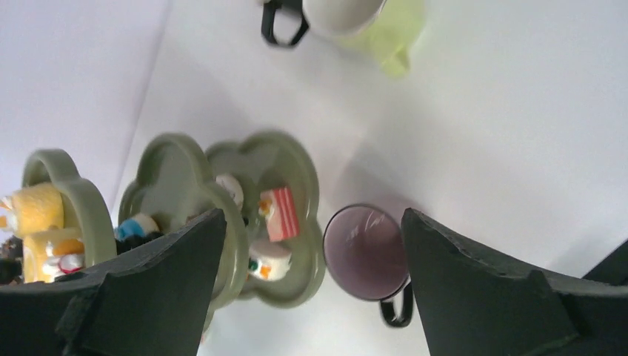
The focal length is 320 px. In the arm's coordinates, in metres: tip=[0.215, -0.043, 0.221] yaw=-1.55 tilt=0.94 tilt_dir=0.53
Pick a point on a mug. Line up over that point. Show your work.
Mug: at (363, 241)
Going straight down, the gripper lands at: (431, 174)
Offset right in the picture ≈ -0.058 m
Offset up in the picture ≈ -0.071 m
Picture right, in the arm's axes = (cos(yaw), sin(yaw)) = (cos(-1.55), sin(-1.55)) = (0.021, -1.000)
Picture up, in the arm's axes = (-sin(yaw), cos(yaw)) = (1.000, 0.021)
Move = offset right × picture right + offset up × picture up = -0.058 × (0.021, -1.000) + (-0.071) × (1.000, 0.021) = (-0.072, 0.057) m
New position = tip + move = (0.215, -0.043) + (-0.072, 0.057) = (0.143, 0.014) m
Distance to move = √((-0.072)² + 0.057²) = 0.092 m
Already lined up (within 0.02 m)? 0.092 ≥ 0.02, so no
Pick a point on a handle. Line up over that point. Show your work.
Handle: at (266, 18)
Going straight down, the gripper lands at: (431, 174)
Offset right in the picture ≈ -0.144 m
Offset up in the picture ≈ 0.157 m
Picture right, in the arm's axes = (cos(yaw), sin(yaw)) = (cos(-1.55), sin(-1.55)) = (0.021, -1.000)
Picture up, in the arm's axes = (-sin(yaw), cos(yaw)) = (1.000, 0.021)
Move = offset right × picture right + offset up × picture up = -0.144 × (0.021, -1.000) + 0.157 × (1.000, 0.021) = (0.154, 0.147) m
New position = tip + move = (0.215, -0.043) + (0.154, 0.147) = (0.369, 0.104) m
Distance to move = √(0.154² + 0.147²) = 0.213 m
Already lined up (within 0.02 m)? 0.213 ≥ 0.02, so no
